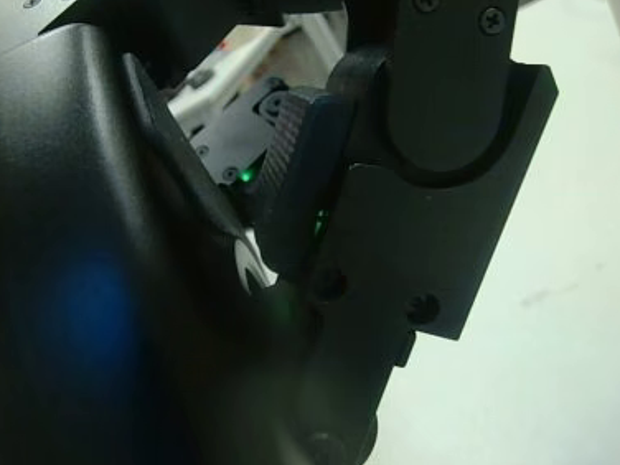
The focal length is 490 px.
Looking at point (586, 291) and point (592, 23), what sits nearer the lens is point (586, 291).
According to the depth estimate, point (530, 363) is 19 cm from the camera.
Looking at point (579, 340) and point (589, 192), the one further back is point (589, 192).
